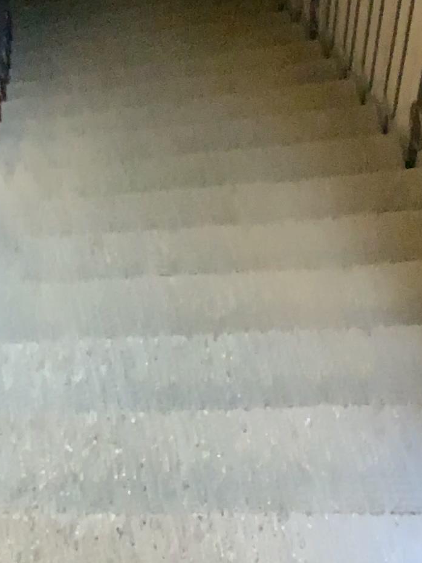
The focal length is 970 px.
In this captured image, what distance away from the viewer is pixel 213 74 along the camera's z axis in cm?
470

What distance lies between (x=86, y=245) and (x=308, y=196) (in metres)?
0.80

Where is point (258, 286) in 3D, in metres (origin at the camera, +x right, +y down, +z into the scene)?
(0.14, 0.02, 2.82)

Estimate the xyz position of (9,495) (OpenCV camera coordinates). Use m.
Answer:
(-0.43, 0.45, 2.07)

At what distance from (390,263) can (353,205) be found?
430 mm

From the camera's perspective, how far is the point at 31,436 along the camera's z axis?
2.22m

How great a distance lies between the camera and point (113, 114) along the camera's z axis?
426cm

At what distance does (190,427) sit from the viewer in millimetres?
2228

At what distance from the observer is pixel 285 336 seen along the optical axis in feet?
8.43

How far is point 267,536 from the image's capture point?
191 cm

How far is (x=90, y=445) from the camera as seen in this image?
2190 mm

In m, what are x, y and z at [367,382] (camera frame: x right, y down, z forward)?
(0.38, 0.24, 2.36)

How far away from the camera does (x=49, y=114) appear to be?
4.29 metres

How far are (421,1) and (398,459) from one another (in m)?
1.84

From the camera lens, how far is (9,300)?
282 centimetres
